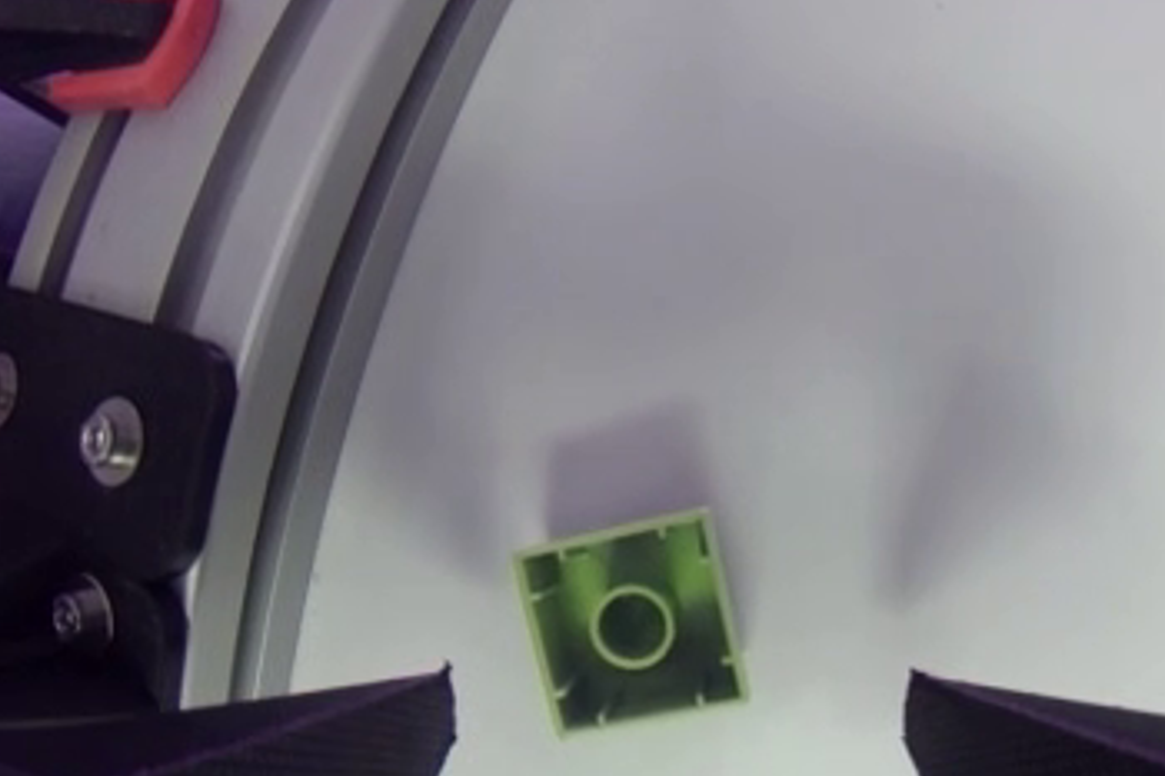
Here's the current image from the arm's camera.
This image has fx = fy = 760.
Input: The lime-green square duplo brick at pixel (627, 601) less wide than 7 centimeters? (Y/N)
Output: Y
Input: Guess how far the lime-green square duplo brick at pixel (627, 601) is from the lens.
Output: 12.2 centimeters
